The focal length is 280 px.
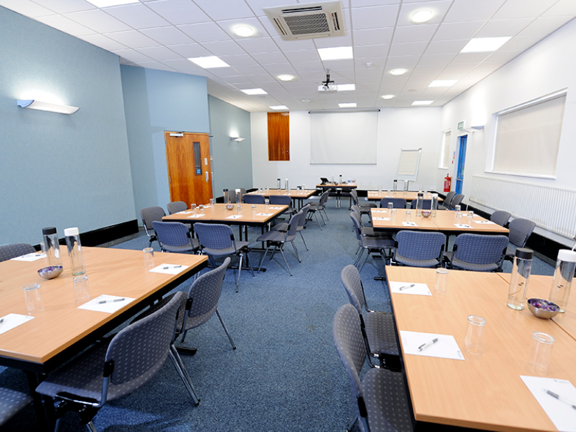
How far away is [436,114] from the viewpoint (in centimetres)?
1016

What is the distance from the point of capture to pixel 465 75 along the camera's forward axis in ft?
21.0

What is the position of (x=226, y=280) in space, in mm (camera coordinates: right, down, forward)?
(-809, 862, 3871)

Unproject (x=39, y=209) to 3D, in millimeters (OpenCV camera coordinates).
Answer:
(-3640, -93, 4435)

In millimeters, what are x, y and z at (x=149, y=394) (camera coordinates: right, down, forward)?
(-935, 1212, 1997)

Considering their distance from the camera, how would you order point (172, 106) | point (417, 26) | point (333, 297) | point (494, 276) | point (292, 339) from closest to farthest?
point (494, 276) → point (292, 339) → point (333, 297) → point (417, 26) → point (172, 106)

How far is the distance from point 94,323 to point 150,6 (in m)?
4.11

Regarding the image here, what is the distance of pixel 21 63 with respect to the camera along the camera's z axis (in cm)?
418

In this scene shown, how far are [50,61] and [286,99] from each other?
243 inches

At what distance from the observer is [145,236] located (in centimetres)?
613

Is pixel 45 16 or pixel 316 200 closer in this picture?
pixel 45 16

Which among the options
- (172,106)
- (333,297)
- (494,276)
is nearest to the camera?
(494,276)

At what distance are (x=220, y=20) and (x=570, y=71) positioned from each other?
5014 mm

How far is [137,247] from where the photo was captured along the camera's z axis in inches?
210

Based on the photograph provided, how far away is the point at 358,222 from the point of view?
3.64m

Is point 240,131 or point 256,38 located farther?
point 240,131

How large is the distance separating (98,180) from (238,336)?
4.38 metres

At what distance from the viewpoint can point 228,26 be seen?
170 inches

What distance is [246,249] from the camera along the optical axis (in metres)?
3.86

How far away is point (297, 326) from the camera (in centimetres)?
273

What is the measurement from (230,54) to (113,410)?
220 inches

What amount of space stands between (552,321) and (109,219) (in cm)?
635

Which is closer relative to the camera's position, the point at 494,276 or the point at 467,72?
the point at 494,276
